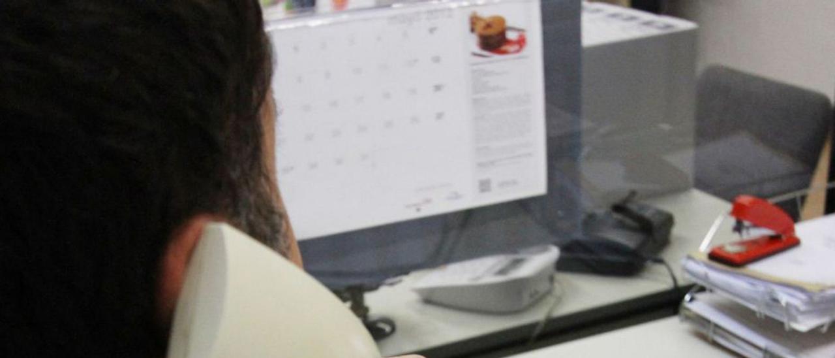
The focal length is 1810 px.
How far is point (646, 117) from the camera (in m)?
3.025
